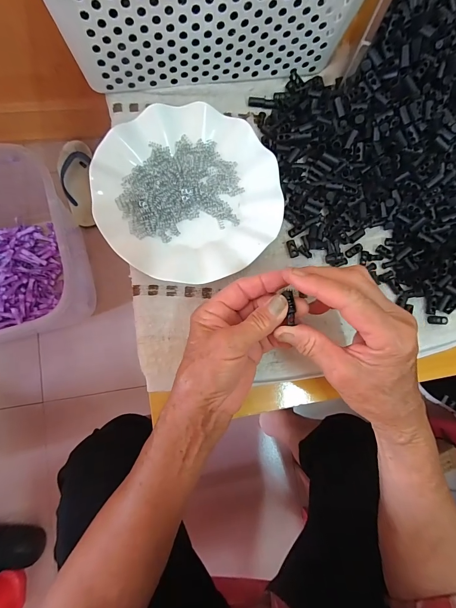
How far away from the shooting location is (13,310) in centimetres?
70.6

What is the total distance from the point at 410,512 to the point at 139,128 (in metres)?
0.436

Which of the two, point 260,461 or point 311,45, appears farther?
point 260,461

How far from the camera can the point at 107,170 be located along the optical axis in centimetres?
29.6

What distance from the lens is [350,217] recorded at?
1.046 feet

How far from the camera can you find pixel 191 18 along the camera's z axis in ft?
0.850

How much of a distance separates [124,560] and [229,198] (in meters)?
0.342

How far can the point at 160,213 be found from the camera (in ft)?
0.996

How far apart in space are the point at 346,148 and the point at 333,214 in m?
0.066

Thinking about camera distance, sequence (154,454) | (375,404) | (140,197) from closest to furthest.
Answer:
(375,404) → (154,454) → (140,197)

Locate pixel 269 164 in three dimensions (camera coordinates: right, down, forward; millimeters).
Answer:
(43, -146, 313)

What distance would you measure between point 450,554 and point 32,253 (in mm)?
893

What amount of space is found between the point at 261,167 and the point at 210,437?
26.8 cm

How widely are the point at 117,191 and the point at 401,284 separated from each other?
317 mm

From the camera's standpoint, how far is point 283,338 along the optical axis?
0.791ft

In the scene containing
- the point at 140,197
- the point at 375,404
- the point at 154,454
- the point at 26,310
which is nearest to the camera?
the point at 375,404

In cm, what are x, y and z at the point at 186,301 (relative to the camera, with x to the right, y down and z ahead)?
(-4.2, -0.2, 30.8)

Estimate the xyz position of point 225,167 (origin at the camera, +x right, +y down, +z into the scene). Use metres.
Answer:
(-0.003, -0.146, 0.321)

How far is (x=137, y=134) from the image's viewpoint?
1.004 feet

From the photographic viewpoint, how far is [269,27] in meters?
0.283

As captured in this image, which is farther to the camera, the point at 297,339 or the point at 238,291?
the point at 238,291

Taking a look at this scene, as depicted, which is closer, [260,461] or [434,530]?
[434,530]

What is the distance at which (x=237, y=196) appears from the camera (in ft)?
1.058
